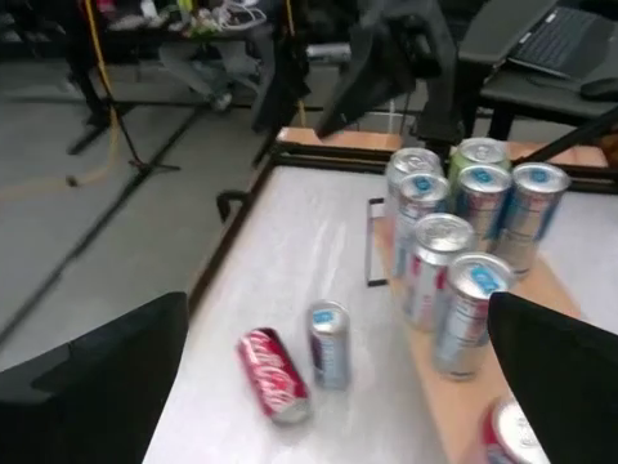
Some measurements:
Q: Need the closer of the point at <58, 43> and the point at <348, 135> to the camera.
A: point at <348, 135>
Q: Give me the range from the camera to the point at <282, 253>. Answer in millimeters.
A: 773
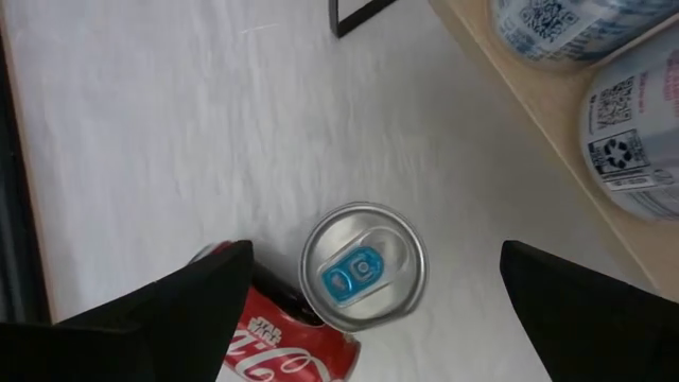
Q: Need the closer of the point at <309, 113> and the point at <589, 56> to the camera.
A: point at <589, 56>
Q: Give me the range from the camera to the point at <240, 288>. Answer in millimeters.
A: 96
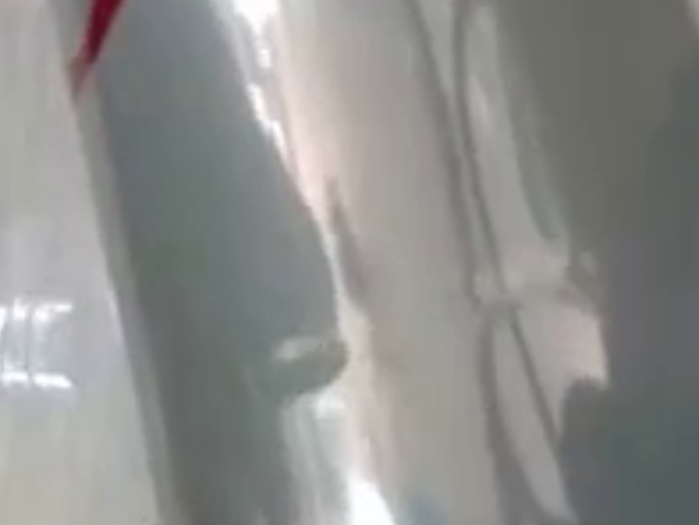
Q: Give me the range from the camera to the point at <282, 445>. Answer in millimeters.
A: 65
